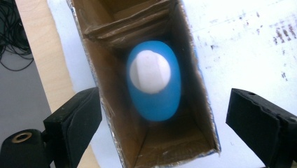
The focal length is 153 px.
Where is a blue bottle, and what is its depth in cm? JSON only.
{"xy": [154, 80], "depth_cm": 11.7}
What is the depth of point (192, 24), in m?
0.303
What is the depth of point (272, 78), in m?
0.291
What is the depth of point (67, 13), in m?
0.337
